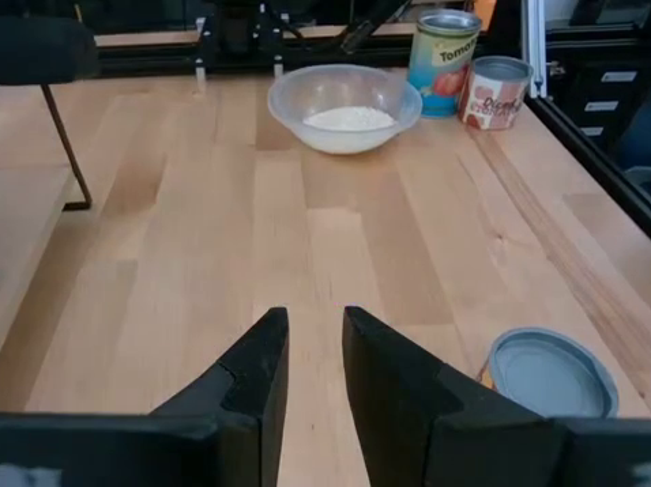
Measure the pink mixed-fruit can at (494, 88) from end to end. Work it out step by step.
Physical size ≈ 7.6 cm
Edges: (483, 128), (503, 57)
Size in pixels = sqrt((503 - 483)^2 + (128 - 57)^2) = 74 px
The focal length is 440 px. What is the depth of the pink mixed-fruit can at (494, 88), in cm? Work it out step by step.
Depth = focal length * physical size / size in pixels = 440 * 7.6 / 74 = 45.2 cm
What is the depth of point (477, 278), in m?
0.335
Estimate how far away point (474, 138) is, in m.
0.479
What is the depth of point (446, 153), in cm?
45.8
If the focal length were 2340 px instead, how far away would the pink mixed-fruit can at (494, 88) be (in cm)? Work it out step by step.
Depth = focal length * physical size / size in pixels = 2340 * 7.6 / 74 = 240.3 cm
